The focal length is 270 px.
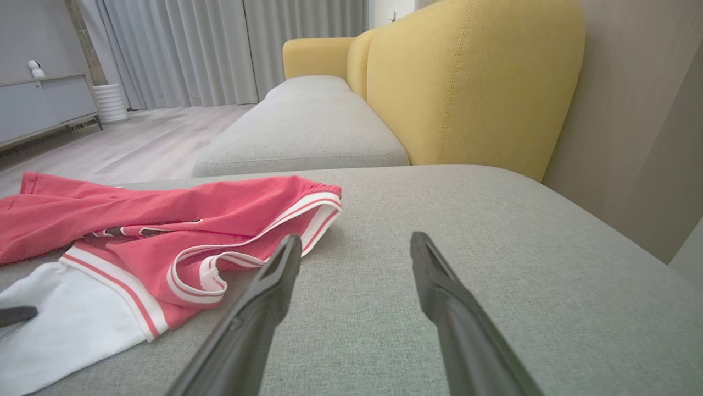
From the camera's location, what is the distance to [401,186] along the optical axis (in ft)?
1.297

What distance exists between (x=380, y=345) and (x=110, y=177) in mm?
1905

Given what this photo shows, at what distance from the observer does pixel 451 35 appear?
531 millimetres

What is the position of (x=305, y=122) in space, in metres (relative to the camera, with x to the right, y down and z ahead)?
(-0.138, -0.285, 0.798)

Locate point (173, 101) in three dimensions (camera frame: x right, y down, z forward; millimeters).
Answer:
(-2306, -1527, 3443)

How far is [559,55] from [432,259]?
0.671 metres

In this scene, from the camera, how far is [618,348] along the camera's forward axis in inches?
7.38

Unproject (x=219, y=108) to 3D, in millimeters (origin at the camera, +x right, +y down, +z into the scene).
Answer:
(-1646, -1383, 3332)

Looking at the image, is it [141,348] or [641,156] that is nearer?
[141,348]

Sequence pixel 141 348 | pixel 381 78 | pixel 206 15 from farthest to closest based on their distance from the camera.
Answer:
pixel 206 15 → pixel 381 78 → pixel 141 348

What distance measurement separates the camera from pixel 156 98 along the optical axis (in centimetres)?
340.2

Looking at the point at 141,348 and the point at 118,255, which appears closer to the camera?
the point at 141,348

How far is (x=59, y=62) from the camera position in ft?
7.738

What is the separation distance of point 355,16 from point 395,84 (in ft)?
10.069

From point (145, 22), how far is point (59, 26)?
86.9 centimetres

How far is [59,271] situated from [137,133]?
2.709 m

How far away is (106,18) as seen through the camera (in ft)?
9.463

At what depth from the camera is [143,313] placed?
20.1 centimetres

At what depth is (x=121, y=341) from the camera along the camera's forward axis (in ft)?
0.609

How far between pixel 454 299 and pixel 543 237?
0.929 feet

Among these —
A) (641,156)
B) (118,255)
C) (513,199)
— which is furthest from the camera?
(641,156)

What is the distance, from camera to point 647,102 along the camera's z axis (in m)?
0.437

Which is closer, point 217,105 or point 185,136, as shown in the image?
point 185,136
